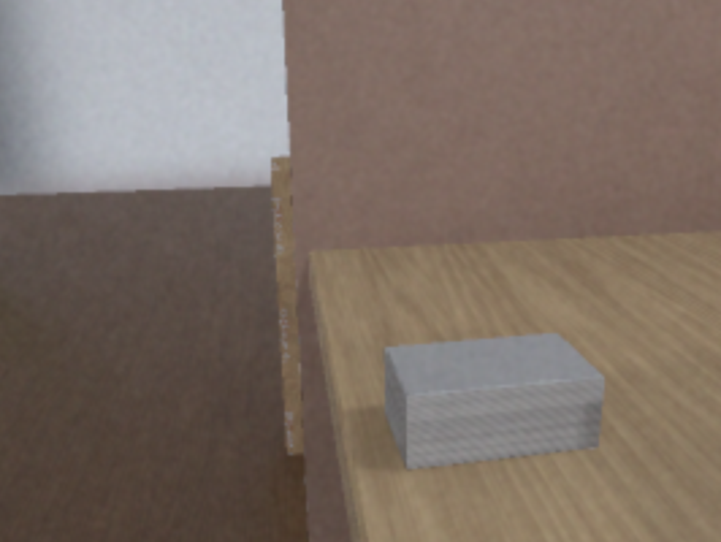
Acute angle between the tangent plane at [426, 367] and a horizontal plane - 0 degrees
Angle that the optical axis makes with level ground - 18 degrees
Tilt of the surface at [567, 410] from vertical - 0 degrees
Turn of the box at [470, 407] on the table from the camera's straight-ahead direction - 82 degrees
